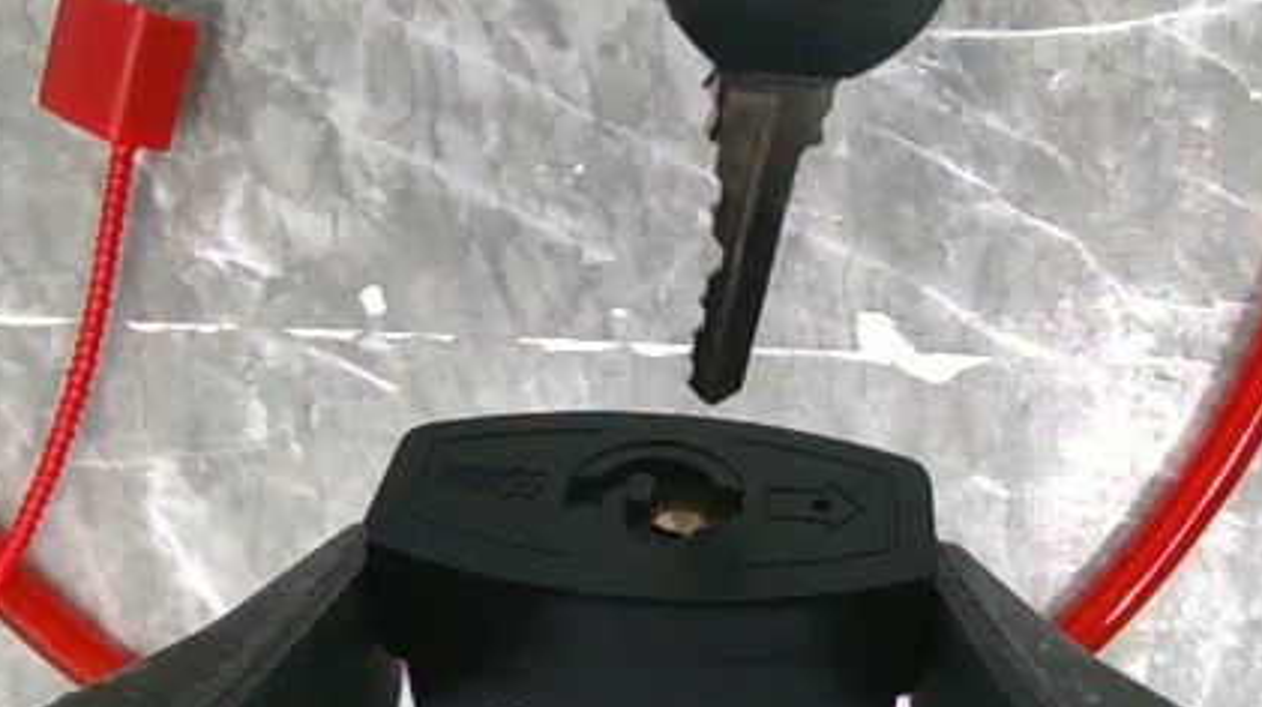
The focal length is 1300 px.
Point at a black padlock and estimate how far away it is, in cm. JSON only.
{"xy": [645, 570], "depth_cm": 12.2}
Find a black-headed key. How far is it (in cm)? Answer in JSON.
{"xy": [798, 28], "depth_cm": 10.8}
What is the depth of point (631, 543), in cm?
12.5
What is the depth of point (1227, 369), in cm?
32.9
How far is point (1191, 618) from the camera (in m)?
0.34
